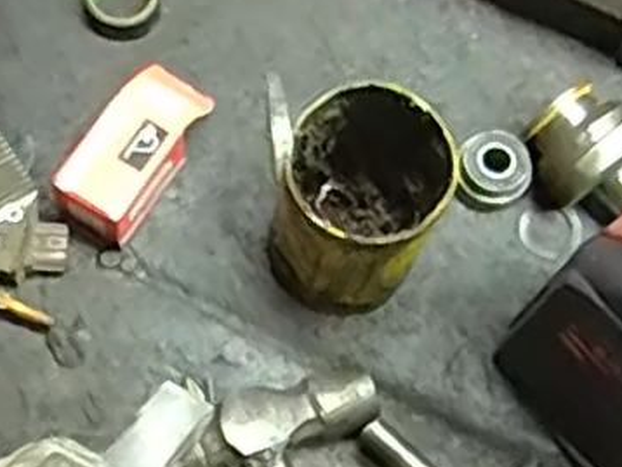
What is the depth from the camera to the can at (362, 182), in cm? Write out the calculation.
Edge pixels: (365, 81), (365, 313)
True size parallel to the image plane ≈ 11.2 cm
Size in the image = 313 - 81 = 232 px
Focal length ≈ 1010 px
Distance = focal length × true size / size in the image = 1010 × 11.2 / 232 = 48.8 cm
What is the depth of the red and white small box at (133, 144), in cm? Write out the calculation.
Edge pixels: (186, 81), (80, 224)
True size parallel to the image plane ≈ 9.4 cm
Size in the image = √((186 - 80)² + (224 - 81)²) = 178 px
Distance = focal length × true size / size in the image = 1010 × 9.4 / 178 = 53.3 cm
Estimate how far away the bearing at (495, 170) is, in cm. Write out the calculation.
Edge pixels: (495, 130), (495, 210)
True size parallel to the image plane ≈ 4.3 cm
Size in the image = 210 - 130 = 80 px
Distance = focal length × true size / size in the image = 1010 × 4.3 / 80 = 54.3 cm
